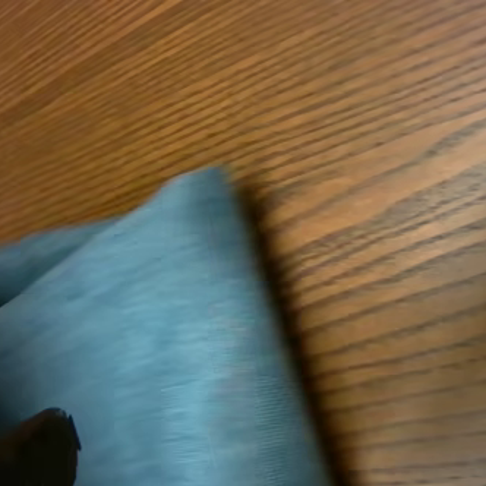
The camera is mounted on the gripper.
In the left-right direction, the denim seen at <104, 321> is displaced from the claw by 0.083 m left.
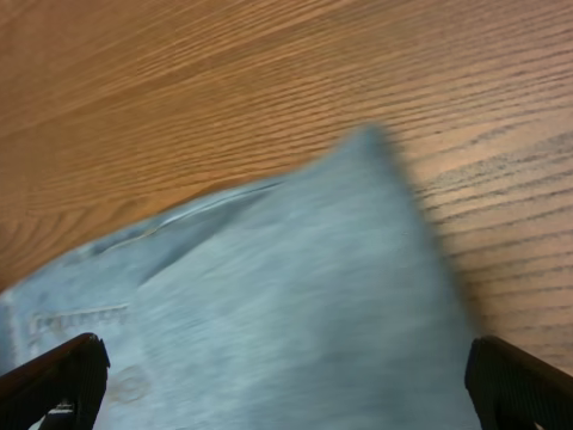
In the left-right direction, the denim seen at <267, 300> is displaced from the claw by 0.013 m left.
